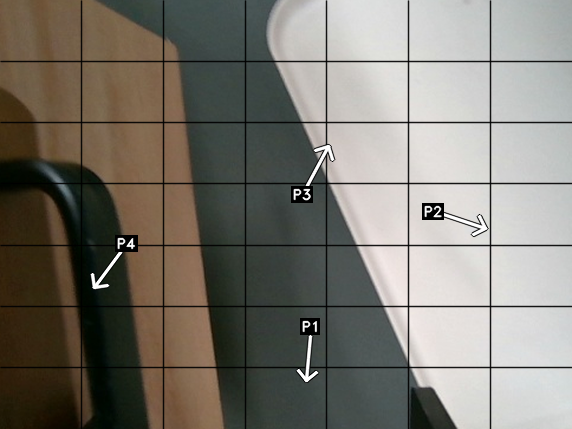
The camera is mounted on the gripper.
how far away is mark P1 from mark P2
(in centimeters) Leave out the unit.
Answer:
18.5
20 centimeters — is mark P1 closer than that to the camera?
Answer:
No
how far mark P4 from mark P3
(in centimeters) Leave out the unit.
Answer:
26.6
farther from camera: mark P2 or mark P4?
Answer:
mark P2
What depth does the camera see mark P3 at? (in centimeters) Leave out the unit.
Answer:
35.2
